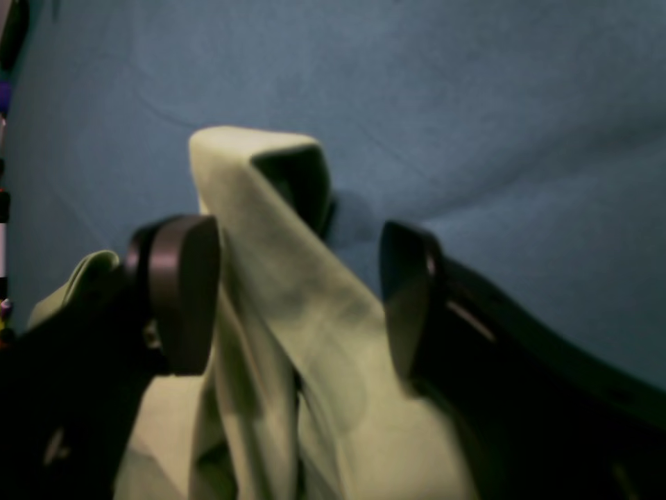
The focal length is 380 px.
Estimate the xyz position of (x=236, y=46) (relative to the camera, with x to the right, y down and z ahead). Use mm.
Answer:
(-47, -97, 178)

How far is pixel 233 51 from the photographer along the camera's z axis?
180 mm

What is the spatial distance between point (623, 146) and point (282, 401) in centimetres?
11.1

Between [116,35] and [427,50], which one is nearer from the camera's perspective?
[427,50]

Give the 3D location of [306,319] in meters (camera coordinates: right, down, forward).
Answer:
(-0.008, 0.021, 0.113)

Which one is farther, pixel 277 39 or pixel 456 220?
pixel 277 39

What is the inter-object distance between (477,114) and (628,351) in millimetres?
68

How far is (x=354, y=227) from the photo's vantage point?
136 mm

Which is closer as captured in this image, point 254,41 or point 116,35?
point 254,41

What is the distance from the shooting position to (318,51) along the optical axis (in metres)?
0.14

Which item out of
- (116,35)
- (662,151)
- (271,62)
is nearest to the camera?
(662,151)

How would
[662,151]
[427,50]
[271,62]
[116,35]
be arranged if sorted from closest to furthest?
[662,151], [427,50], [271,62], [116,35]

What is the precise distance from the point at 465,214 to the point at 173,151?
0.584ft

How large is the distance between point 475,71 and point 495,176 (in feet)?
0.10

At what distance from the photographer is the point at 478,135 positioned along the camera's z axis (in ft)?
0.36

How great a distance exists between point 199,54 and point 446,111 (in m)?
0.15

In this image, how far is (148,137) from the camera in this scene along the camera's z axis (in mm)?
239

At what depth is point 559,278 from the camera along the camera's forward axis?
97mm

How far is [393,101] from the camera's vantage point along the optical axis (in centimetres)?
12.5

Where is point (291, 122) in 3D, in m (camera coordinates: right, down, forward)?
(-0.018, -0.052, 0.156)

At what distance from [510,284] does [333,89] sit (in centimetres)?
9.0

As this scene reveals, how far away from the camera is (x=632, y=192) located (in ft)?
0.29

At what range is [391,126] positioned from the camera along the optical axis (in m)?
0.13
